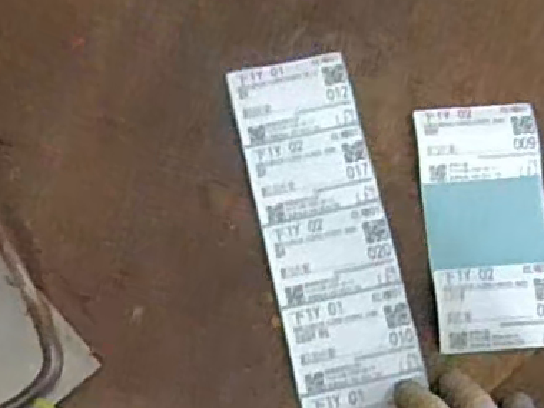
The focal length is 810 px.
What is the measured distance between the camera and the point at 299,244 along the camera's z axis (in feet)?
1.541

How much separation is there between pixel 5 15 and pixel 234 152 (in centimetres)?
17.3

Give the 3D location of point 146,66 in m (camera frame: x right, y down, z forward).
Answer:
(-0.076, -0.084, 0.531)

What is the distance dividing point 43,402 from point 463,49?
0.326m

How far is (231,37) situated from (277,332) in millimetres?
192

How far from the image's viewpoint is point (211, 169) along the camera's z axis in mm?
499

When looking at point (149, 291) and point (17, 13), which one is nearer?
point (149, 291)

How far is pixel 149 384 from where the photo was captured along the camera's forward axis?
0.451 m

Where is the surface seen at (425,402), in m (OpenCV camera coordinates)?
(0.082, 0.106, 0.413)

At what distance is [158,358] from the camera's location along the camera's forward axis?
1.494 ft

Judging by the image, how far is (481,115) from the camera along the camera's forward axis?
0.491 m

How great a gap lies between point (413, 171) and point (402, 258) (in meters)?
0.054

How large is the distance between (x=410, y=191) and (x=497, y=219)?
5.4 centimetres

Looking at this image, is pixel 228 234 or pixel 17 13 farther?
pixel 17 13

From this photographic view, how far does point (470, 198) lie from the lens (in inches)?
18.65

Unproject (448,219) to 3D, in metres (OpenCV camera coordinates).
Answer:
(0.105, 0.010, 0.471)

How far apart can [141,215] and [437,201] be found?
0.577 feet

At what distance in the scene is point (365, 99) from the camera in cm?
50.0

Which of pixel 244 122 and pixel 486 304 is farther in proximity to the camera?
pixel 244 122

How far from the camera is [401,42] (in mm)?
513

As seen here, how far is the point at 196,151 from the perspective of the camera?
1.652 feet
